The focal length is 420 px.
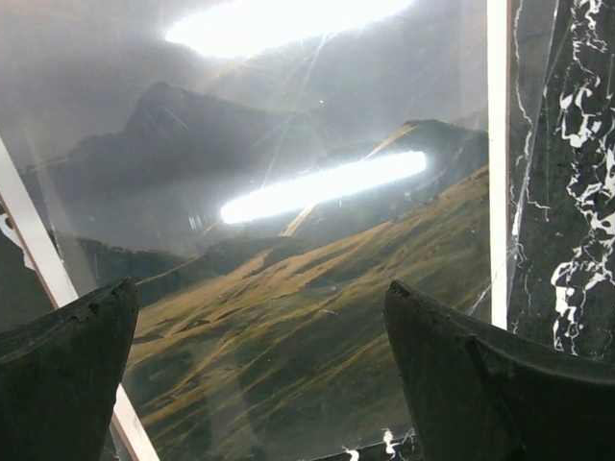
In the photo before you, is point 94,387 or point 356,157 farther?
point 356,157

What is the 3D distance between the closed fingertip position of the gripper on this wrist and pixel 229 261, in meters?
0.113

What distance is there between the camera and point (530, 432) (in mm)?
71

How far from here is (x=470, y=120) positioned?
0.887ft

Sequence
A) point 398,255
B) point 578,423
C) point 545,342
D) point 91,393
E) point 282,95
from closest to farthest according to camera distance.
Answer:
point 578,423, point 91,393, point 282,95, point 398,255, point 545,342

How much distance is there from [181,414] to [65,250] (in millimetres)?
144

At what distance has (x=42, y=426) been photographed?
80 mm

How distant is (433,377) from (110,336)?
0.297 ft

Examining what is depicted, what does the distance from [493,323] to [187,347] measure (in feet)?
0.768

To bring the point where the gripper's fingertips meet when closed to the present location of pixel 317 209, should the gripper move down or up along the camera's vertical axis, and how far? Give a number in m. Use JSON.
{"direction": "up", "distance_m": 0.032}

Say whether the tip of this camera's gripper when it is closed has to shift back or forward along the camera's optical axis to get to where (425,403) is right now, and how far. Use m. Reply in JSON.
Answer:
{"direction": "back", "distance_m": 0.034}

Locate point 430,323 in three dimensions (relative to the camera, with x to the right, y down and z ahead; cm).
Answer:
(3.2, 2.4, 11.1)

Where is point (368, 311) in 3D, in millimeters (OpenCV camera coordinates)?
(43, 58, 301)

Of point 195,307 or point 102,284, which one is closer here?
point 102,284

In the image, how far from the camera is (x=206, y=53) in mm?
211

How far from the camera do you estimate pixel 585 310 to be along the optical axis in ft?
1.222

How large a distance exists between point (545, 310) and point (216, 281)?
0.273 m

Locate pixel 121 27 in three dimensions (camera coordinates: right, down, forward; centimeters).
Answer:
(-9.1, -10.0, 19.5)

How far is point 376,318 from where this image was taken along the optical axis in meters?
0.305

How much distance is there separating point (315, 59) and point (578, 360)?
194 mm

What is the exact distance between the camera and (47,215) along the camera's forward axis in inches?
8.43

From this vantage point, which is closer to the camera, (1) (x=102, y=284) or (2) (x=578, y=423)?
(2) (x=578, y=423)

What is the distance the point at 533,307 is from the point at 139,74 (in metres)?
0.338

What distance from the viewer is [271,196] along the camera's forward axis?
25.0 centimetres

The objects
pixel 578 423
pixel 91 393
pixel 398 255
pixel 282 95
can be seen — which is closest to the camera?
pixel 578 423

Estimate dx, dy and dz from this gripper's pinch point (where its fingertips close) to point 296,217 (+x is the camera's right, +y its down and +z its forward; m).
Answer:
(0.010, -0.027, 0.111)

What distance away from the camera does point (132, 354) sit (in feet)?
0.847
